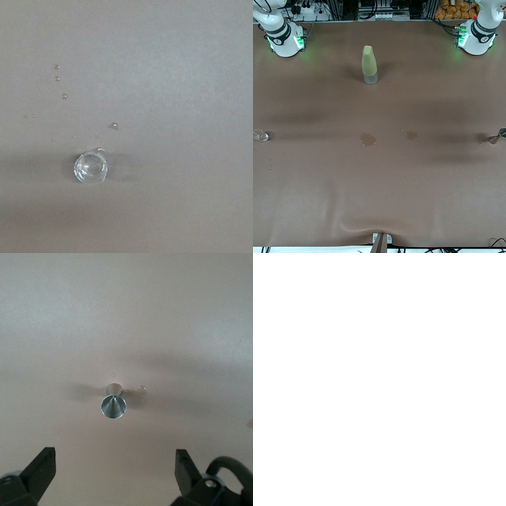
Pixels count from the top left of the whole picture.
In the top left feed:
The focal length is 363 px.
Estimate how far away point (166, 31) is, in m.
0.580
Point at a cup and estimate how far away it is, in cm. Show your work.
Location: (91, 167)
Endpoints: (74, 166), (107, 166)
Apparent size = 107 - 74 = 33 px
Actual size ≈ 5.7 cm
Distance from the camera = focal length · actual size / apparent size = 363 · 5.7 / 33 = 62.7 cm
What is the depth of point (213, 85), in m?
0.592
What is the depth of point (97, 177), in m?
0.622
